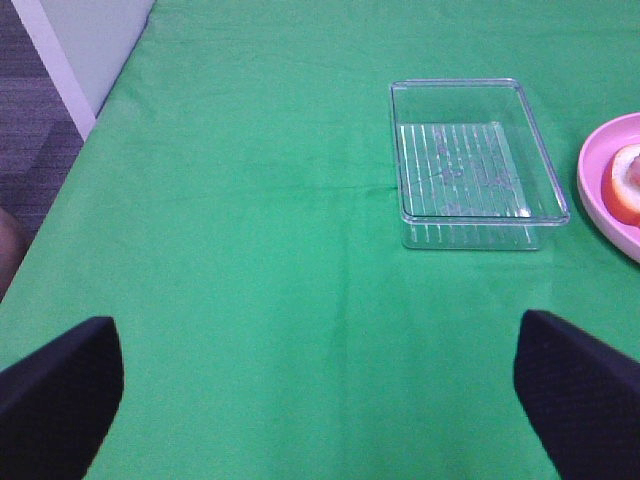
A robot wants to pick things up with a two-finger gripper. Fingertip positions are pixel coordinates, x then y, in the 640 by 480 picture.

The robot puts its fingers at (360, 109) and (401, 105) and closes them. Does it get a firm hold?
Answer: No

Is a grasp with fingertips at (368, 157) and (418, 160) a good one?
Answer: Yes

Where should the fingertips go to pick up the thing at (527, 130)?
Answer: [[502, 159], [556, 161]]

